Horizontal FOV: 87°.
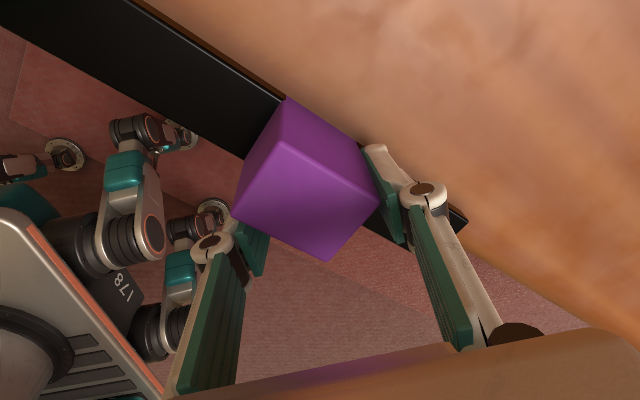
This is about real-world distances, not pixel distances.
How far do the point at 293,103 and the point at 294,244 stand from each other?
73mm

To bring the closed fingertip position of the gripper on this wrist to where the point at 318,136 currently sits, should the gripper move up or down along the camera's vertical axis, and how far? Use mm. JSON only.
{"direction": "up", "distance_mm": 26}

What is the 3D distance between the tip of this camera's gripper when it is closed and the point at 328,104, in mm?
50

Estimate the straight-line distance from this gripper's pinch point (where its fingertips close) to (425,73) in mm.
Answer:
85

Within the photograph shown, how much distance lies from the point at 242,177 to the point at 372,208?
60mm

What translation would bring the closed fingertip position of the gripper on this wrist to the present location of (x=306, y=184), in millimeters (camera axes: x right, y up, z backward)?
(-4, 3, 42)

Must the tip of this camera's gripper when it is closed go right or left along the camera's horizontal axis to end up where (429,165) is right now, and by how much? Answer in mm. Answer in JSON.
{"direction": "right", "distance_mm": 68}

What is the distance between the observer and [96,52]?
0.15 metres

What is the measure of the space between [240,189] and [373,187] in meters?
0.06

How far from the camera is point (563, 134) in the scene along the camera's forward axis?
0.659 ft

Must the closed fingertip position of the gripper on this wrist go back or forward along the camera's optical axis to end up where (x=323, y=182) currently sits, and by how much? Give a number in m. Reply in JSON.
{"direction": "back", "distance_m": 0.042}

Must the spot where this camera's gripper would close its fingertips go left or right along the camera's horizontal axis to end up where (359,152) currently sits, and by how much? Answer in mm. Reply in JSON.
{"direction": "right", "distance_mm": 22}

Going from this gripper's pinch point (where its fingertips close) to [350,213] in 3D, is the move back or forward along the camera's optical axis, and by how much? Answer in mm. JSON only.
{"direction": "back", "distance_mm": 33}

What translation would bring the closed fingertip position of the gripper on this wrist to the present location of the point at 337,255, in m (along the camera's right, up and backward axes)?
(0.062, -0.197, -1.008)

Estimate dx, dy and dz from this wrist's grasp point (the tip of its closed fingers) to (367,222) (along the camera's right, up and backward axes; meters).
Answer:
(0.030, -0.016, -0.035)

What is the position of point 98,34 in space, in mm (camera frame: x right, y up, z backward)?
(-95, 71, -144)

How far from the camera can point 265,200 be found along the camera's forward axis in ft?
0.44

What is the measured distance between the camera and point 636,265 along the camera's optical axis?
10.50 inches

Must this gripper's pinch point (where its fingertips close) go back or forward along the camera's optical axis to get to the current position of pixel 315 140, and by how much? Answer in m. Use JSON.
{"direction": "back", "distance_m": 0.027}

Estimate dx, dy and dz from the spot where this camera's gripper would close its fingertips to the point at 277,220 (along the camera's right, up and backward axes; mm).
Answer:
(-17, -11, 34)
